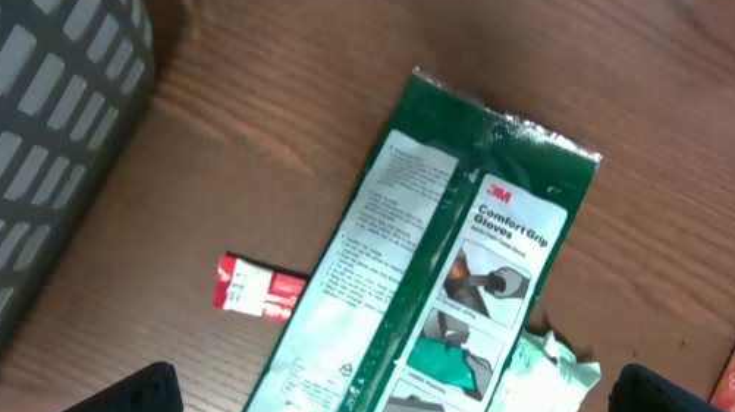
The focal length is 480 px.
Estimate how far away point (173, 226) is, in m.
0.31
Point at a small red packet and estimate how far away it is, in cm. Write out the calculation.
Position in the image: (260, 289)
Opposite edges: (252, 313), (264, 265)
Size in pixels = √((264 − 252)² + (313 − 265)²) = 49 px
Actual size ≈ 3.2 cm
Distance from the camera = focal length × actual size ÷ size in pixels = 480 × 3.2 ÷ 49 = 31.3 cm
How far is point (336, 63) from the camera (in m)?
0.34
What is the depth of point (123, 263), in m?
0.30
